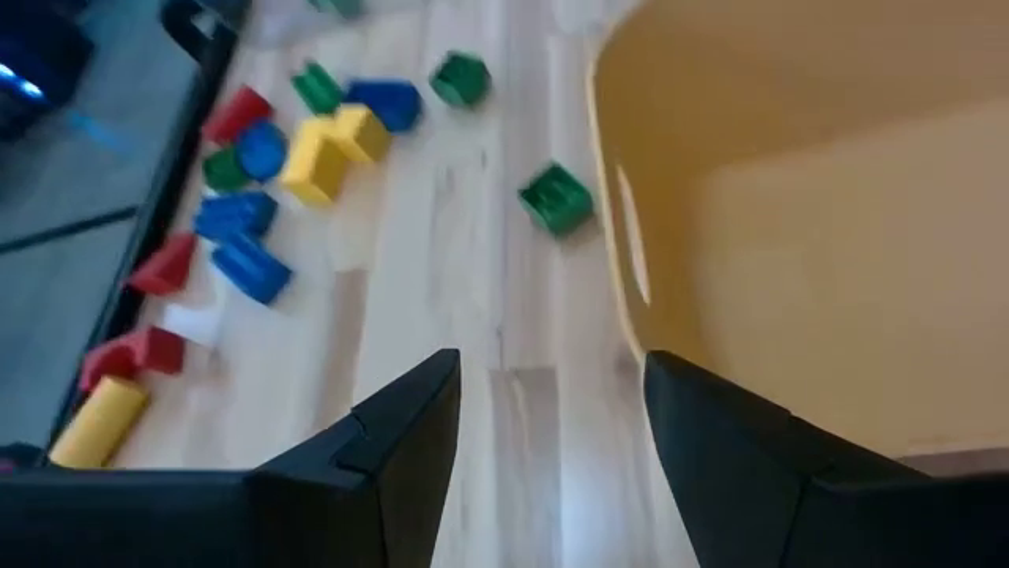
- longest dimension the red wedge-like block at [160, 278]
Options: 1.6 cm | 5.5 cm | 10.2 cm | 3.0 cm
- 5.5 cm
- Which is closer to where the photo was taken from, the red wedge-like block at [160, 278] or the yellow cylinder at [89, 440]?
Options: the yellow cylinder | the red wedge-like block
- the yellow cylinder
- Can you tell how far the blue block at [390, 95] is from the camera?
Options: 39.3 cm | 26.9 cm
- 39.3 cm
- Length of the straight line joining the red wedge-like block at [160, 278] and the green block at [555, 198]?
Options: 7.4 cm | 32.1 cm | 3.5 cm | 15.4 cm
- 32.1 cm
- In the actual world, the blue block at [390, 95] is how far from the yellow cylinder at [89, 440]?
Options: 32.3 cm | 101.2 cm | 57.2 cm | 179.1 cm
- 32.3 cm
